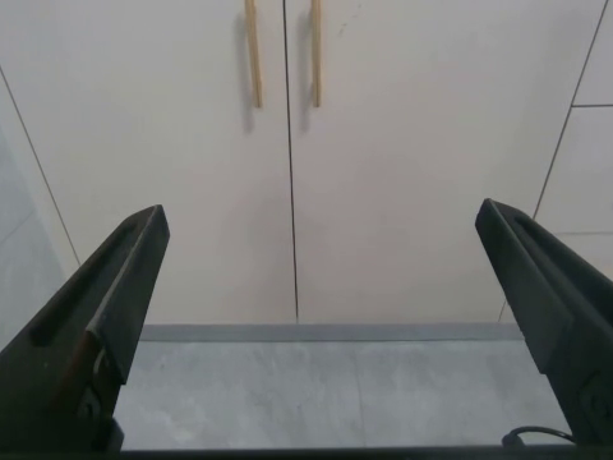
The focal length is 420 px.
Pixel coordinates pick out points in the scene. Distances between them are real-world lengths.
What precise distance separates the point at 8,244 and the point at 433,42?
651mm

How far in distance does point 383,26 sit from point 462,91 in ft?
0.473

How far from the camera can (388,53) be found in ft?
1.777

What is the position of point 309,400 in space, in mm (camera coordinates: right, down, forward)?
(4, 341, 825)

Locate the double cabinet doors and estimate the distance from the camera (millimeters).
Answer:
(289, 152), 617 millimeters

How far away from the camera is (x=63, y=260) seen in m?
0.706

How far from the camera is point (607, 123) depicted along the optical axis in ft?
2.015

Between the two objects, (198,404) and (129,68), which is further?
(198,404)

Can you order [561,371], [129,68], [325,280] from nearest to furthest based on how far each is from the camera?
[561,371] → [129,68] → [325,280]

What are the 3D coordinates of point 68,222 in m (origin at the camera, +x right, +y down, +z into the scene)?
(-0.393, -0.012, 0.666)

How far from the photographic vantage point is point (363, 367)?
2.878 feet

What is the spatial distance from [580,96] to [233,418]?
0.788m

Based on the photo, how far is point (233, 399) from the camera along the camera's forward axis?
32.41 inches

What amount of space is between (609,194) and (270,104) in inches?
22.43

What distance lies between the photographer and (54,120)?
0.569 metres

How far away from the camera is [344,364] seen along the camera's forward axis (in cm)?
88.1

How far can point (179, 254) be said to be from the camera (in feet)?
2.356

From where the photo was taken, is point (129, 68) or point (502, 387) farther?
point (502, 387)
